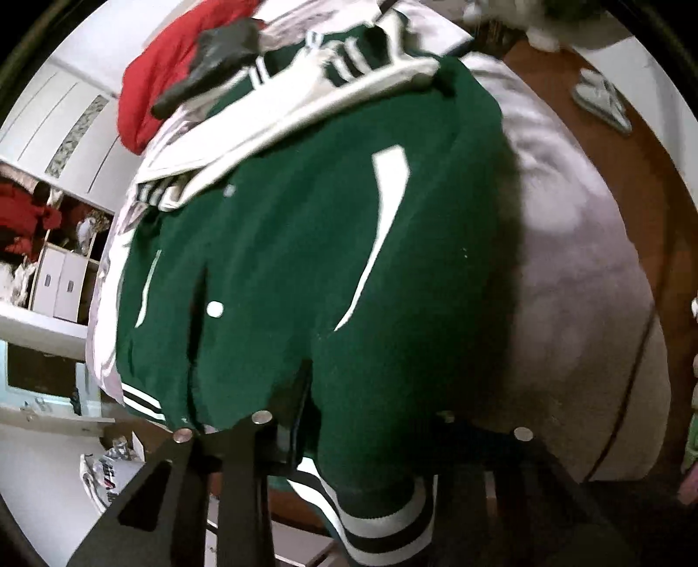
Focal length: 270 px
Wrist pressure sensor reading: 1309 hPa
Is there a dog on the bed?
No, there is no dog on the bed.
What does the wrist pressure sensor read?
1309 hPa
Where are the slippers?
On the floor
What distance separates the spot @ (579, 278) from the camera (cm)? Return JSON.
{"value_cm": 12.1}
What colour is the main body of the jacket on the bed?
It is dark green.
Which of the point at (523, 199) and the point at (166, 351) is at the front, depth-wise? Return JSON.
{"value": "point at (523, 199)"}
